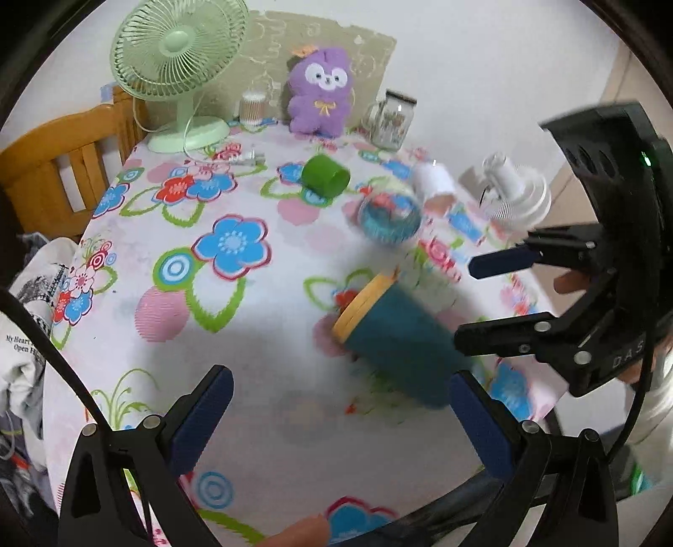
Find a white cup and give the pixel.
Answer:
[433,185]

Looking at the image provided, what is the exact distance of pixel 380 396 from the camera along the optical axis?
0.197 metres

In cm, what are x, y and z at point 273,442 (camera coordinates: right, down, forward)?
(-4.6, 10.5, 15.7)

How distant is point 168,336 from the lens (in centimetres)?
17.8

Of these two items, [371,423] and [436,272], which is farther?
[436,272]

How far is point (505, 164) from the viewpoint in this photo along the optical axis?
603 mm

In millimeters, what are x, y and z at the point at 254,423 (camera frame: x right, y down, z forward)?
(-61, 93, 162)

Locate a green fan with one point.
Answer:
(179, 59)

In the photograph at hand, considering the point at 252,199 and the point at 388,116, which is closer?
the point at 252,199

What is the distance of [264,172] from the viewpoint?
0.344m

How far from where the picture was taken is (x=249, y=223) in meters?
0.274

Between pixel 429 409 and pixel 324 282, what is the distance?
0.154 meters

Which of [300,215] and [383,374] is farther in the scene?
[300,215]

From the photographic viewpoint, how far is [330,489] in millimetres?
145

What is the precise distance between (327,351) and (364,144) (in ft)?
1.581

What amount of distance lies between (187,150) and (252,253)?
0.293 meters

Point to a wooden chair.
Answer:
(46,168)

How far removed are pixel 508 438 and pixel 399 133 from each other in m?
0.577

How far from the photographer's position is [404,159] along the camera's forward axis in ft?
1.680

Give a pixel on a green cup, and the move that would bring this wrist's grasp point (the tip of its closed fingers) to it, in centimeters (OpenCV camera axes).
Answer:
(326, 176), offset (-1.6, -18.4, 17.4)

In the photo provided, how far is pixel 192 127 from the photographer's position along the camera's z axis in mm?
363
